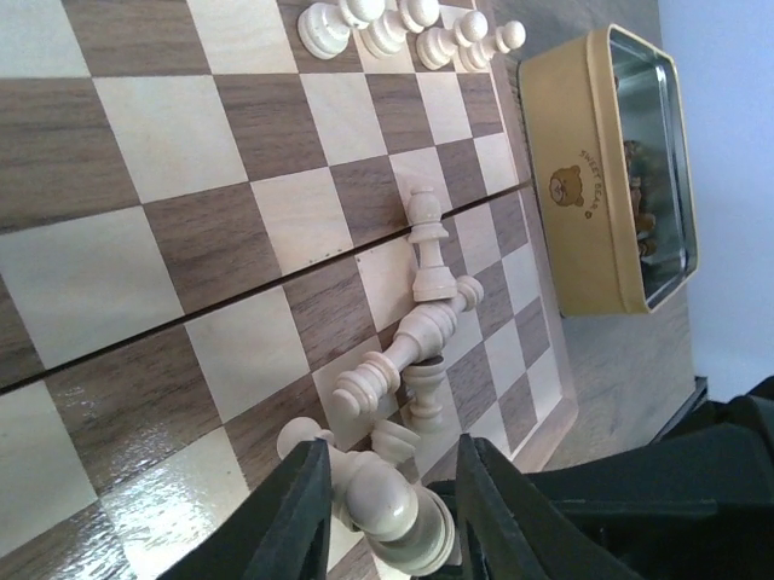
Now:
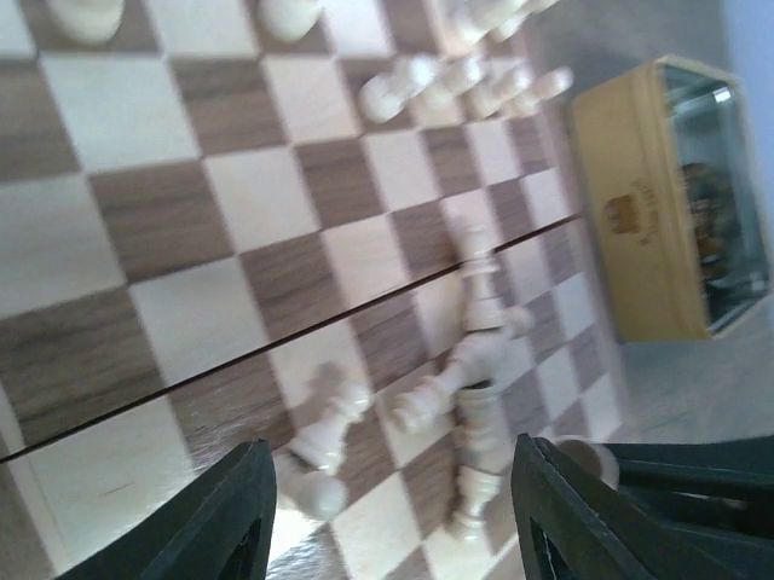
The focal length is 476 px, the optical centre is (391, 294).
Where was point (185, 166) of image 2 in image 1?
[66, 87]
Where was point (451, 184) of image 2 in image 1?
[399, 139]
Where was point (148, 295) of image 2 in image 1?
[15, 251]
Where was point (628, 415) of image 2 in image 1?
[568, 389]
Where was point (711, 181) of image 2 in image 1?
[644, 160]
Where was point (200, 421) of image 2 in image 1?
[91, 411]
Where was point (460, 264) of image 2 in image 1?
[409, 228]
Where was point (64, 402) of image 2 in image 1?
out of view
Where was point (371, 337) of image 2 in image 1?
[309, 308]
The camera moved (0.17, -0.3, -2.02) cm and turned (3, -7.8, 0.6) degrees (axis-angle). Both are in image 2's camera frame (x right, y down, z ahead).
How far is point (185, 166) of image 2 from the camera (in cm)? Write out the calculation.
Same point in image 1: (66, 87)
Lens distortion: small
Without the rotation = (66, 87) rotated by (-3, 7.8, -0.6) degrees = (157, 133)
Parallax in y = 133 − 166 = -33 px
Pixels from centre = 133 − 294 = -161 px
Depth = (focal length × move down − pixels from centre × move ahead) ÷ parallax = (476 × (-0.3) − (-161) × (-2.02)) ÷ (-33) = (-142.8 − 325.22) ÷ (-33) = -468.02 ÷ (-33) = 14.2 cm
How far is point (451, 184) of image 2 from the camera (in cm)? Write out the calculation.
Same point in image 1: (399, 139)
Lens distortion: small
Without the rotation = (399, 139) rotated by (-3, 7.8, -0.6) degrees = (462, 164)
Parallax in y = 164 − 184 = -20 px
Pixels from centre = 164 − 294 = -130 px
Depth = (focal length × move down − pixels from centre × move ahead) ÷ parallax = (476 × (-0.3) − (-130) × (-2.02)) ÷ (-20) = (-142.8 − 262.6) ÷ (-20) = -405.4 ÷ (-20) = 20.3 cm
